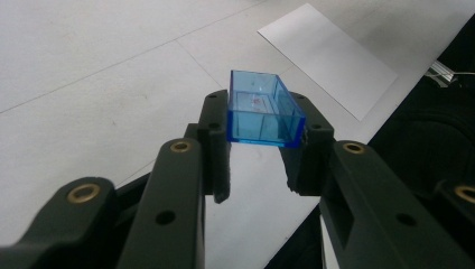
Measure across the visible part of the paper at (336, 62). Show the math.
Actual size: about 14.5 cm
Edges: (284, 17), (378, 98)
Size in the image = sqrt((378 - 284)^2 + (98 - 17)^2) = 124 px
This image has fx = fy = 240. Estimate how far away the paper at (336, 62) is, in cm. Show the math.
Depth = focal length * actual size / size in the image = 240 * 14.5 / 124 = 28.1 cm
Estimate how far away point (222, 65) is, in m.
0.236
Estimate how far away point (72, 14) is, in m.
0.223
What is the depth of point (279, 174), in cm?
19.6
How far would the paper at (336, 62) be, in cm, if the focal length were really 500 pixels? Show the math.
Depth = focal length * actual size / size in the image = 500 * 14.5 / 124 = 58.5 cm
